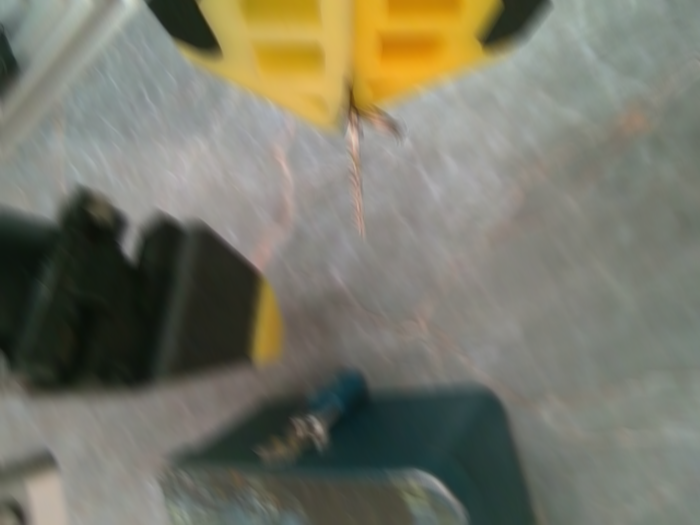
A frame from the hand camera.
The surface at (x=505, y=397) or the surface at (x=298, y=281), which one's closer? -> The surface at (x=505, y=397).
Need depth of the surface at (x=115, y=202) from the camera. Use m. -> Approximately 0.326 m.
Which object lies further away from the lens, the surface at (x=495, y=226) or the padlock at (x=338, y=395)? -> The padlock at (x=338, y=395).
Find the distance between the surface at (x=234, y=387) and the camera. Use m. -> Approximately 0.297 m.
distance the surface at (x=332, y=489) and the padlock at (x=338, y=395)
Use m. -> Approximately 0.061 m.
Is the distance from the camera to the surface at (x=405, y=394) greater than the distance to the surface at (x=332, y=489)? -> Yes.
